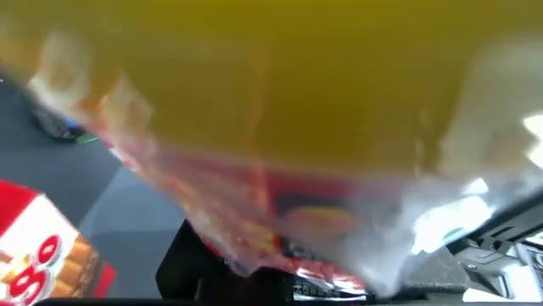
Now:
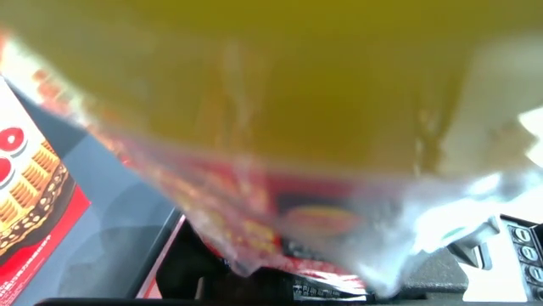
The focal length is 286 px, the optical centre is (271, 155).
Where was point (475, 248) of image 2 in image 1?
[499, 277]
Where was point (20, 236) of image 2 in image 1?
out of view
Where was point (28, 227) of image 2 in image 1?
out of view
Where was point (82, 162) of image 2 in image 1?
[103, 223]
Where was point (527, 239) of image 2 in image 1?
out of view
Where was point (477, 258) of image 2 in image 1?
[501, 288]
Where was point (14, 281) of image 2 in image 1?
out of view
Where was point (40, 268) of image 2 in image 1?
out of view
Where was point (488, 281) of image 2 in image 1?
out of view
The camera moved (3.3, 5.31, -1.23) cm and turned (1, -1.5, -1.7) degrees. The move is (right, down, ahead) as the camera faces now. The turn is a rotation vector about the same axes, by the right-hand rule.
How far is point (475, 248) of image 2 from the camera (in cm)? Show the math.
Same point in image 1: (499, 277)
Lens distortion: small
Without the rotation = (499, 277) rotated by (-1, 1.5, 1.7) degrees = (509, 293)
Parallax in y = 293 − 248 = 45 px
Pixels from centre = 293 − 155 = 138 px
Depth = (focal length × move down − pixels from centre × move ahead) / parallax = (286 × 5.31 − 138 × (-1.23)) / 45 = (1518.66 − (-169.74)) / 45 = 1688.4 / 45 = 37.5 cm
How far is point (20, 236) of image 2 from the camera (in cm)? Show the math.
Same point in image 1: out of view, so can't triangulate
Depth ≈ 18.6 cm
